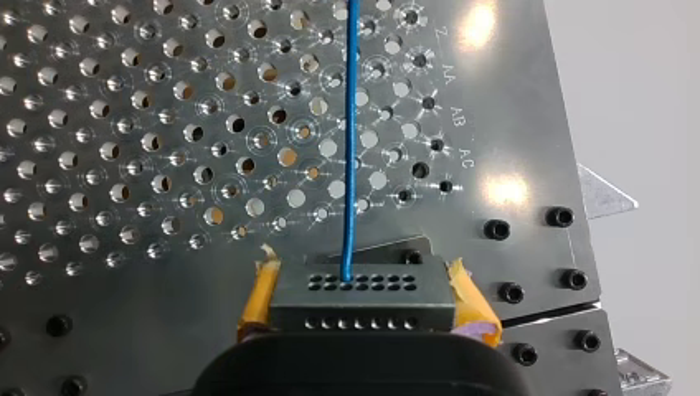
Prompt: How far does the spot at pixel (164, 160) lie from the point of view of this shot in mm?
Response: 234 mm

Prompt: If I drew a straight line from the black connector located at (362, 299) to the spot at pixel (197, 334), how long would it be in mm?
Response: 154 mm

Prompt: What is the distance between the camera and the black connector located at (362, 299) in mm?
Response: 109 mm

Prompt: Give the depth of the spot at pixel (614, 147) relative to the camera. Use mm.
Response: 249 mm

